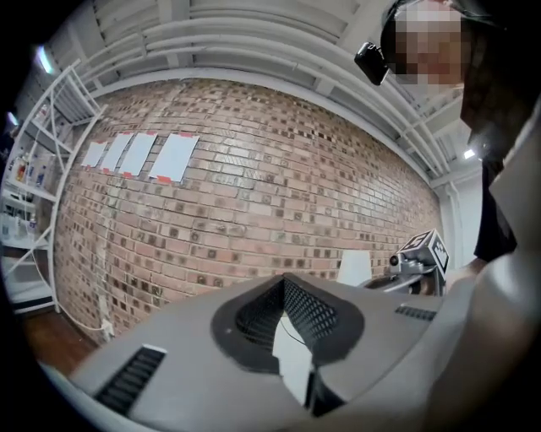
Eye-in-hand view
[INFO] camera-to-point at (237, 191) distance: 61 centimeters
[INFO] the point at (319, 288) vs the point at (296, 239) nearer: the point at (319, 288)
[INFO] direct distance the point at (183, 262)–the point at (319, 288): 64 centimeters
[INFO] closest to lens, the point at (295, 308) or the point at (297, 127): the point at (295, 308)
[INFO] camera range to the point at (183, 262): 47 centimeters
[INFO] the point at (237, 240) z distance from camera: 56 centimeters
